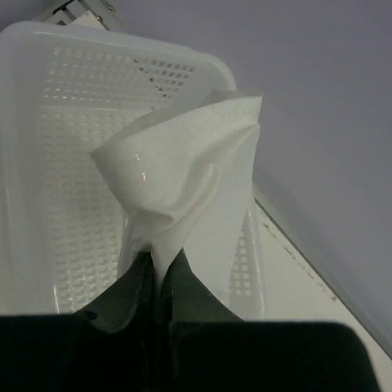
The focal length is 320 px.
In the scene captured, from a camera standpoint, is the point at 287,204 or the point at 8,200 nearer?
the point at 8,200

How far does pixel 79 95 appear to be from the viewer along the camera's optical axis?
370 mm

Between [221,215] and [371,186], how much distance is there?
35.7cm

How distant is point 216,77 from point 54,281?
30.6cm

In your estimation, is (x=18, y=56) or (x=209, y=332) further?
(x=18, y=56)

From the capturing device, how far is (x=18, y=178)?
270 millimetres

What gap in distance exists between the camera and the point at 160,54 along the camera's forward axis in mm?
353

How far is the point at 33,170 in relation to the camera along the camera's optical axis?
0.348 m

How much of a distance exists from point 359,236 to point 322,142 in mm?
196

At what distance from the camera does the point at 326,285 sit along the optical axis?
62.3 centimetres

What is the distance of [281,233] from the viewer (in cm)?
57.6

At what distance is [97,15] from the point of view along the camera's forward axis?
1.377ft

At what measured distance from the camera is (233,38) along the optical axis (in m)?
0.379

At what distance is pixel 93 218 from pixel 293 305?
15.22 inches

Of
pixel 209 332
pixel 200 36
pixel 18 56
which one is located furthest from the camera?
pixel 200 36

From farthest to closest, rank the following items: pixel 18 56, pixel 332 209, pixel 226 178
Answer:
pixel 332 209 → pixel 18 56 → pixel 226 178

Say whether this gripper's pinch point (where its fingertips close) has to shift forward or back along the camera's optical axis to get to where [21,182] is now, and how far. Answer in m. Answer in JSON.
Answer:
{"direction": "forward", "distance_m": 0.128}

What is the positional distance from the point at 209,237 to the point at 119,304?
2.99 inches

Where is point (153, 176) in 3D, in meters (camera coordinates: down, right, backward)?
(-0.008, -0.017, -0.124)

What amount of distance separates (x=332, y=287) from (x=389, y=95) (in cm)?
42.0

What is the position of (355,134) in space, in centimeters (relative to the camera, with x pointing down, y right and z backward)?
(-7.4, 19.2, -38.9)

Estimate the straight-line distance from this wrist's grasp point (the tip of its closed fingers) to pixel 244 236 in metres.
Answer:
0.249

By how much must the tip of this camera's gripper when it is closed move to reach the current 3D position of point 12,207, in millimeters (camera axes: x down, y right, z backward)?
(-16, -138, -107)

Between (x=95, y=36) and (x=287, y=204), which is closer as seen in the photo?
(x=95, y=36)

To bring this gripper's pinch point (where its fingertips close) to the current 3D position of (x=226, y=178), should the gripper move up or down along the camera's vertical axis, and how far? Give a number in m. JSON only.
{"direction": "up", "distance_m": 0.034}

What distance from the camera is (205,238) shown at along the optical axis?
0.499ft

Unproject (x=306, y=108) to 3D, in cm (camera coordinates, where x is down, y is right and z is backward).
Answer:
(-10.9, 13.7, -39.8)
